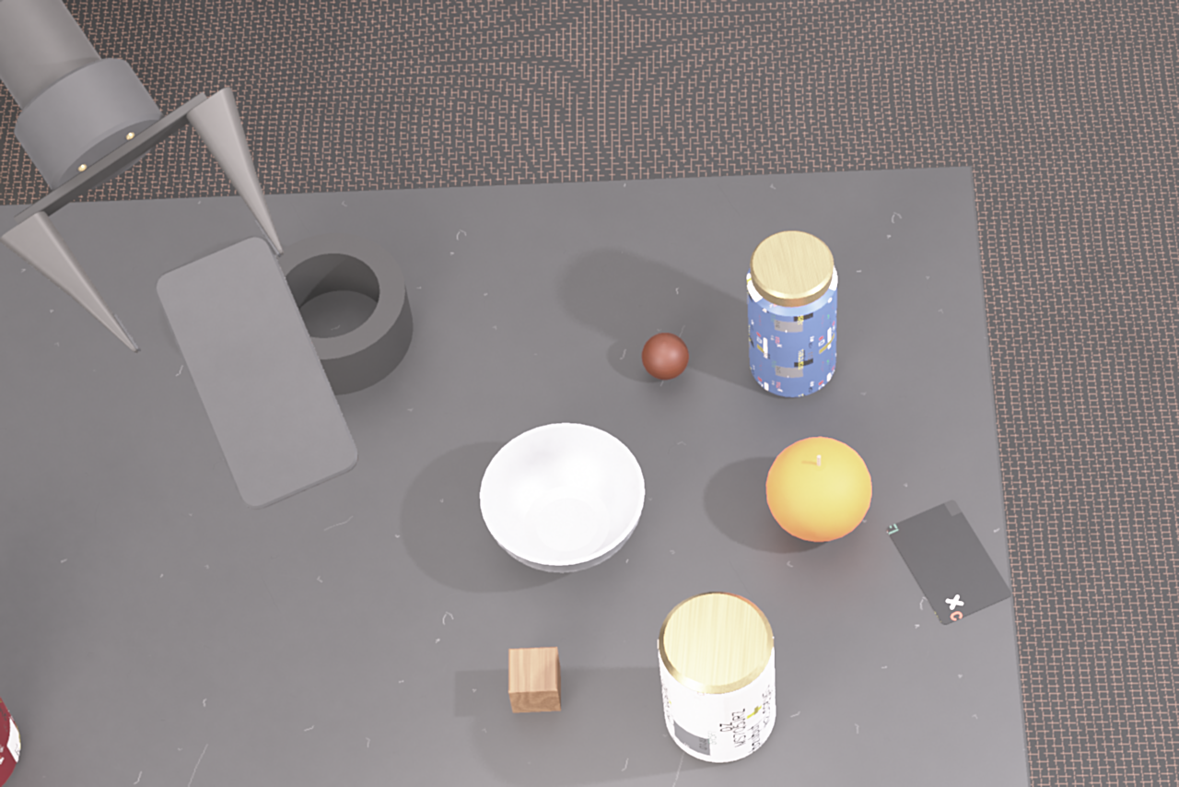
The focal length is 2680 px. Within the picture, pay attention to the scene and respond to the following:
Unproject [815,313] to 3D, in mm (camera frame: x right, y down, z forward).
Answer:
(157, -55, 1861)

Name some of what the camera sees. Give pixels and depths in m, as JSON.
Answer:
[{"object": "jar", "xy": [792, 313], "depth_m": 1.857}]

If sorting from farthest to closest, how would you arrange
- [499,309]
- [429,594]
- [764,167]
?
1. [764,167]
2. [499,309]
3. [429,594]

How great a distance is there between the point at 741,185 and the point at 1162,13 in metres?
1.401

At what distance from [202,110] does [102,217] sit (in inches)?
19.80

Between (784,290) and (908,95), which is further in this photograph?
(908,95)

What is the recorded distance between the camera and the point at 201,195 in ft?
10.633

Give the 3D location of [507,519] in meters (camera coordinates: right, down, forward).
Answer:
(-0.057, 0.089, 1.893)

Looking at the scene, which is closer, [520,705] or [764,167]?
[520,705]

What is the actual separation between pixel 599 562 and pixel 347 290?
325 mm

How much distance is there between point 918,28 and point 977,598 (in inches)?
62.13

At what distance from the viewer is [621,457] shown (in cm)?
188.8

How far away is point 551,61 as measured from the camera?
3.318m

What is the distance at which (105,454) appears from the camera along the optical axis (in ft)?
6.444

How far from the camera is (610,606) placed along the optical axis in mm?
1867

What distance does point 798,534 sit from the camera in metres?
1.855

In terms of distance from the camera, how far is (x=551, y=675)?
1804 millimetres

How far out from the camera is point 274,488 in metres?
1.574
